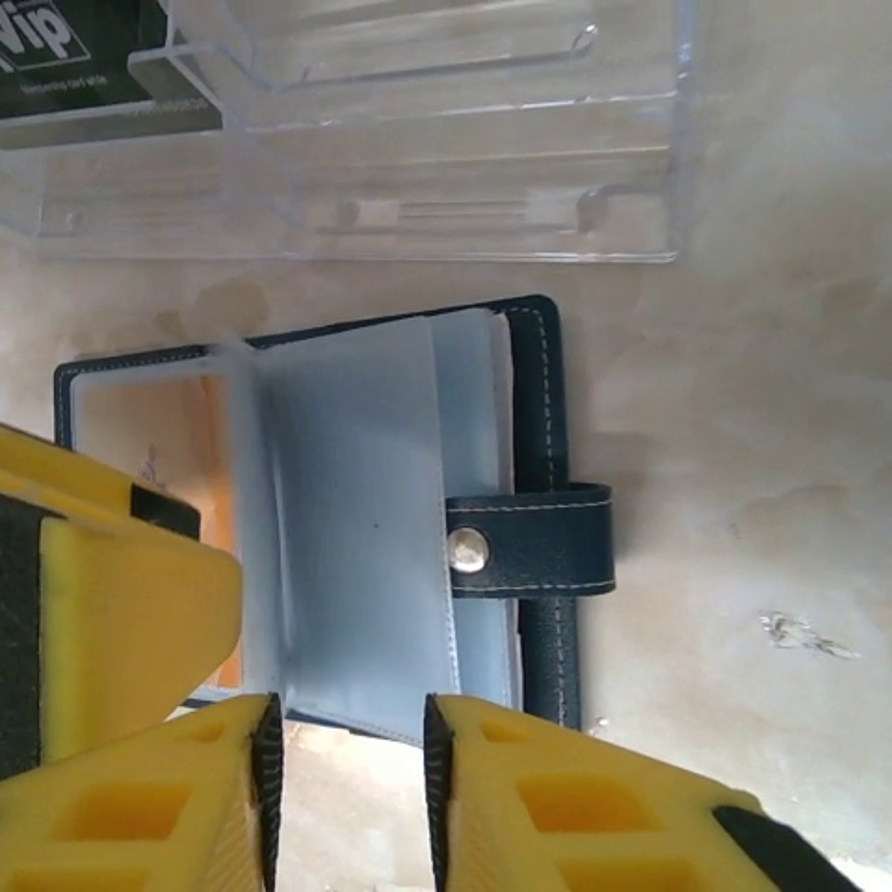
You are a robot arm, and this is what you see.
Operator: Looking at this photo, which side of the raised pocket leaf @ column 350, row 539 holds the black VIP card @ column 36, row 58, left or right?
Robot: left
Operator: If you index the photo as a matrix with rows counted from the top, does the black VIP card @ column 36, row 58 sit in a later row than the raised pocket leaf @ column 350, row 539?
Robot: no
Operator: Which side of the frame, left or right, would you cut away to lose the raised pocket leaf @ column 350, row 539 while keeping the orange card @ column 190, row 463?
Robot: right
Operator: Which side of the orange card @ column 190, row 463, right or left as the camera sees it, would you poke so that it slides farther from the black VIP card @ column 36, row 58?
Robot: left
